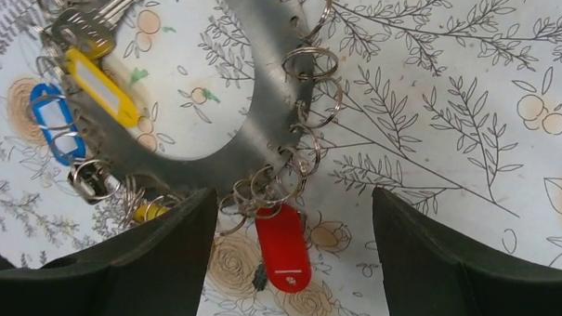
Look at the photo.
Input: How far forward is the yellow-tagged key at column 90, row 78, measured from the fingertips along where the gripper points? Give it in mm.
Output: approximately 60 mm
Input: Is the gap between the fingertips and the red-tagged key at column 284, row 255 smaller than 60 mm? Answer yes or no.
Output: yes
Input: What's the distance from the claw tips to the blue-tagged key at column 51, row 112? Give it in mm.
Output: approximately 151 mm
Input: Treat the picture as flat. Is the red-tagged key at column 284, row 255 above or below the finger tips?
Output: below
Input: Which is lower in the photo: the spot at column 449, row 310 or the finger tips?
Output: the spot at column 449, row 310
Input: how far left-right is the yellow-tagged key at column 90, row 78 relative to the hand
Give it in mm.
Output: 101 mm to the left
